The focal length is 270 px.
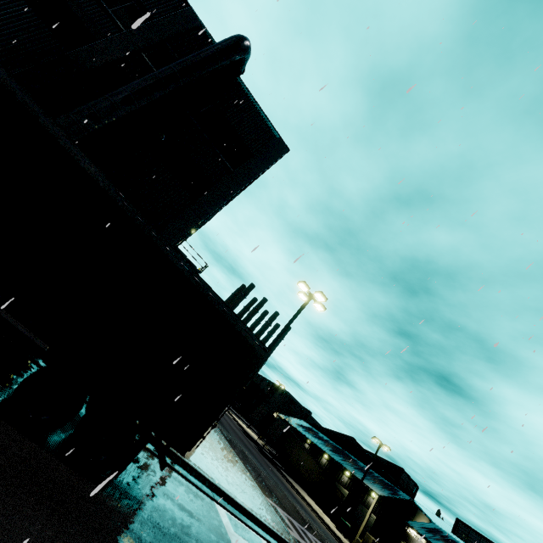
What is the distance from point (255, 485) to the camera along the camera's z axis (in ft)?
46.8

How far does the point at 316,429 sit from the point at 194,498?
50347mm

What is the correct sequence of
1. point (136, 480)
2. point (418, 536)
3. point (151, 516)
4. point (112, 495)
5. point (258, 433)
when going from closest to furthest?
point (112, 495) → point (151, 516) → point (136, 480) → point (418, 536) → point (258, 433)

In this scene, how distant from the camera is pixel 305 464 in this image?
36.4 metres

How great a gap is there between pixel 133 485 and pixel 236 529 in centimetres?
452

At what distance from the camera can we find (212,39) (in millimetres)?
15109

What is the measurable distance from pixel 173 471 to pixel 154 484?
68.5 inches

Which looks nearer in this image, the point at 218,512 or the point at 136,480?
the point at 136,480

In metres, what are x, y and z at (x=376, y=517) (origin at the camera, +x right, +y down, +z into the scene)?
(13.46, 31.66, 34.88)

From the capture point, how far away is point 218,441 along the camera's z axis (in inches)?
643

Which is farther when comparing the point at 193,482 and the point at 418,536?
the point at 418,536

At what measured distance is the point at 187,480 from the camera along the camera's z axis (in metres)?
8.42

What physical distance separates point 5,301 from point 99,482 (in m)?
3.73

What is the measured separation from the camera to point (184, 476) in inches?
331

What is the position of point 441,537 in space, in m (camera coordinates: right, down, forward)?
(20.19, 31.56, 32.22)

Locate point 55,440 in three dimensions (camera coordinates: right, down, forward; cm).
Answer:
(-406, 318, 510)

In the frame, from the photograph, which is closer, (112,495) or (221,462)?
(112,495)

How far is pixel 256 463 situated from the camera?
77.9 feet

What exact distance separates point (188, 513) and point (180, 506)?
11.6 inches

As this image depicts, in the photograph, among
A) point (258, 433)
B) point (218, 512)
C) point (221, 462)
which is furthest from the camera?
point (258, 433)

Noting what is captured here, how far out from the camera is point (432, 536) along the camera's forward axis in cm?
3150

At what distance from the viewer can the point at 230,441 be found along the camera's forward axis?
22.3 m

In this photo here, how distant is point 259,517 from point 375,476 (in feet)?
120
